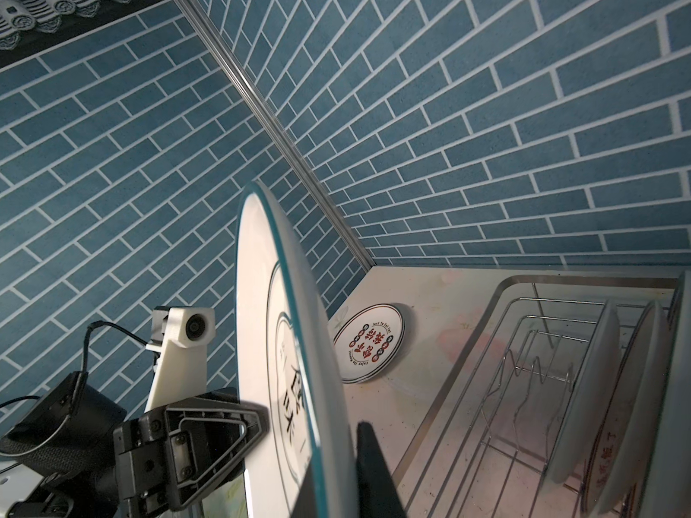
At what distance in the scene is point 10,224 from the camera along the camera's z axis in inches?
21.79

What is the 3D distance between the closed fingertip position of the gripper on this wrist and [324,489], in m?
0.04

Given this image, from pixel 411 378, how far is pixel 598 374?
1.149 feet

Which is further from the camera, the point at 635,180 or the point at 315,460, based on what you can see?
the point at 635,180

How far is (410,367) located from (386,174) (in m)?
0.40

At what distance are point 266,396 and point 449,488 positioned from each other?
31.6 centimetres

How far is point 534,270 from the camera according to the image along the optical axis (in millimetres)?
568

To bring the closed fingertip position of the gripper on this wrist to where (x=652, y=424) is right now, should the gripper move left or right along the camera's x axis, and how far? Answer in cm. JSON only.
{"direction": "right", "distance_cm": 19.6}

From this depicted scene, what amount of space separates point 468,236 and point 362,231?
34.8cm

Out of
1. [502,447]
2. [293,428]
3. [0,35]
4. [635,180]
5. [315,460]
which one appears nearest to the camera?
[315,460]

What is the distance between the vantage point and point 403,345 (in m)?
0.60

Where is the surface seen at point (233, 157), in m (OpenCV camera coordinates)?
(-0.299, -0.251, 0.785)

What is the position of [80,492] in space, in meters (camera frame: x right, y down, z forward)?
(-0.216, 0.177, 0.227)

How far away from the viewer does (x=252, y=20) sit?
0.65m

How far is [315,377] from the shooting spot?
0.214ft

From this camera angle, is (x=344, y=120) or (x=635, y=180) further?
(x=344, y=120)

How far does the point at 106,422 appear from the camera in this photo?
225 mm

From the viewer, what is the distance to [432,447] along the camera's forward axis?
41.6cm

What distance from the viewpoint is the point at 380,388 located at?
0.56 meters

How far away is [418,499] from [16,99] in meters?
0.95

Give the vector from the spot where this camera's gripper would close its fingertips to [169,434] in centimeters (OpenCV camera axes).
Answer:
(-11.5, 5.5, 9.5)

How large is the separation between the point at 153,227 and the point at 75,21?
1.336ft

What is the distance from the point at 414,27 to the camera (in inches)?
17.51

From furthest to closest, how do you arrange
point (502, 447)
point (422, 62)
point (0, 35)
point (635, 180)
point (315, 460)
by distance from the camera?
point (0, 35)
point (422, 62)
point (635, 180)
point (502, 447)
point (315, 460)

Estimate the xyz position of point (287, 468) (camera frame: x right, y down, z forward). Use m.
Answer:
(-0.034, 0.115, 0.166)

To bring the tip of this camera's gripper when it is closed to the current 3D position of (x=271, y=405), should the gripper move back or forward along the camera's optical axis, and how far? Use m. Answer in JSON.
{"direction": "forward", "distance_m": 0.096}

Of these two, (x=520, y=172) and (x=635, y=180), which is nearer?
(x=635, y=180)
